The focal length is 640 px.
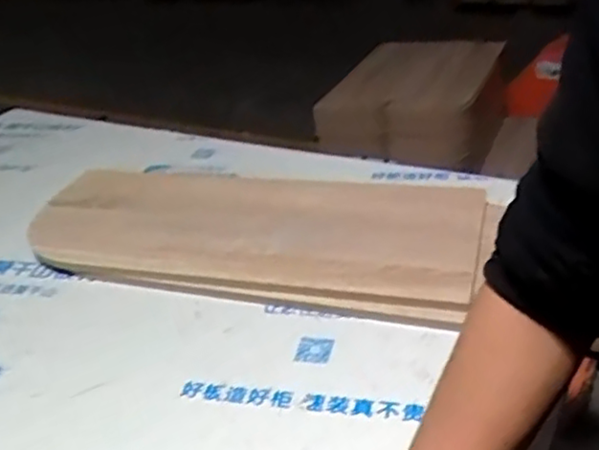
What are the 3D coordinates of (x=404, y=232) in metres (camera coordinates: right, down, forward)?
(0.125, 0.009, 0.763)

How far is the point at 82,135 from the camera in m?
1.232

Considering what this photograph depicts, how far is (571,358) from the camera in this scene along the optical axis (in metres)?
0.393

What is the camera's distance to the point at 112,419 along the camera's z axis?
23.72 inches

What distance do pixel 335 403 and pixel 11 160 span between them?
84.9cm

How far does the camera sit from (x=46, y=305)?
76.6 cm

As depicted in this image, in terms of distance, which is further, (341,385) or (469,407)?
(341,385)

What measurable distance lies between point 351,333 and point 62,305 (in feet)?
1.144

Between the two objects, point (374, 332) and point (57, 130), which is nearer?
point (374, 332)

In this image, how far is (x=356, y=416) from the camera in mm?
565

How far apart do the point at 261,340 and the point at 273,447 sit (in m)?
0.140

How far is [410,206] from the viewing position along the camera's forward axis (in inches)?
32.49

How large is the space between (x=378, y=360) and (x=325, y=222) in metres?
0.230

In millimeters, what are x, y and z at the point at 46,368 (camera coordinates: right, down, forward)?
(-265, 150, 672)

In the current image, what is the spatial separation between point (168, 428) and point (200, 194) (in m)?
0.400

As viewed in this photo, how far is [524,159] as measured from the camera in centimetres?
248.5

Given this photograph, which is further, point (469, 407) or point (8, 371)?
point (8, 371)

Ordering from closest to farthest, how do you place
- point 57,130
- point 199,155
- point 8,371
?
point 8,371
point 199,155
point 57,130

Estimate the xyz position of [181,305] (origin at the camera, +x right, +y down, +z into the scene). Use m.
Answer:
(-0.135, 0.093, 0.735)

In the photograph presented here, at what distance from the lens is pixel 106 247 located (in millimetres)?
803

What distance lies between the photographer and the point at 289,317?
2.277ft

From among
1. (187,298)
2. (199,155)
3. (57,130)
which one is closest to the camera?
(187,298)

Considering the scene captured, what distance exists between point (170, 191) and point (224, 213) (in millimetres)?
136
